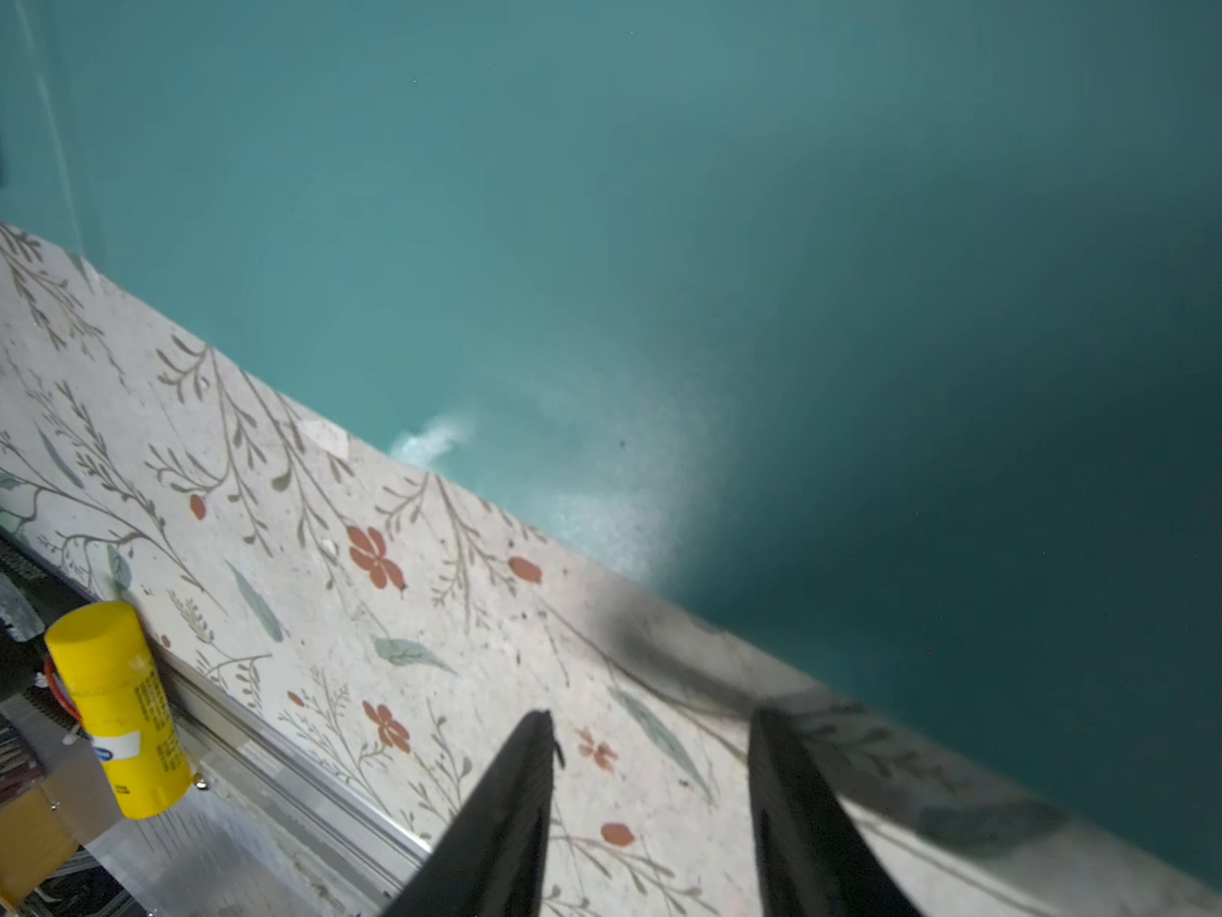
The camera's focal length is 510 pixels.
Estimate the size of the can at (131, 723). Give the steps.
True size ≈ 10.0 cm
Opposite edges: (82, 607), (168, 808)
Size in pixels = √((168 − 82)² + (808 − 607)²) = 219 px
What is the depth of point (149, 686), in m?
0.22
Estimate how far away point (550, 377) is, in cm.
8.3
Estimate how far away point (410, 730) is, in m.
0.15
